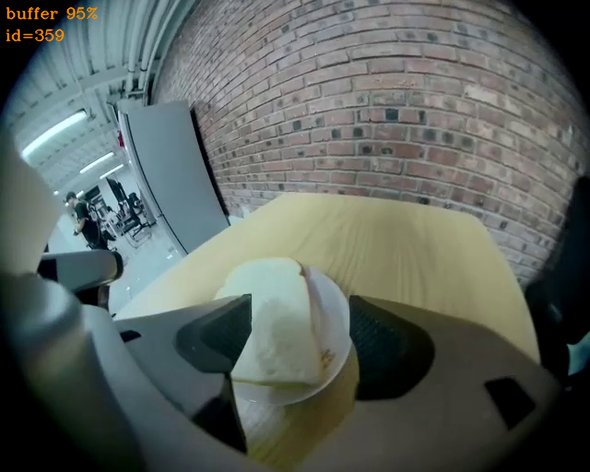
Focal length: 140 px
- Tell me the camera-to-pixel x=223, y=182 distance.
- 1191 mm
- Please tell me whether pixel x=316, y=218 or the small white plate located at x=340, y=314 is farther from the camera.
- Pixel x=316, y=218
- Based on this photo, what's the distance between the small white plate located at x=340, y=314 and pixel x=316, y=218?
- 226 mm
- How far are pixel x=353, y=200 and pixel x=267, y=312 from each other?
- 364 mm
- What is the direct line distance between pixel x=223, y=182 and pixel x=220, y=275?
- 1262 mm
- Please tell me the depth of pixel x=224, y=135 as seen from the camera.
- 835 mm
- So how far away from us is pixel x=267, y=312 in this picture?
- 142 mm
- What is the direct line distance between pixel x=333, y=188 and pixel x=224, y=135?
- 886 mm
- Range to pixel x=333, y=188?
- 632 mm
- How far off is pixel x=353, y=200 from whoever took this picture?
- 383 mm
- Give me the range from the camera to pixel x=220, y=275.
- 210 mm
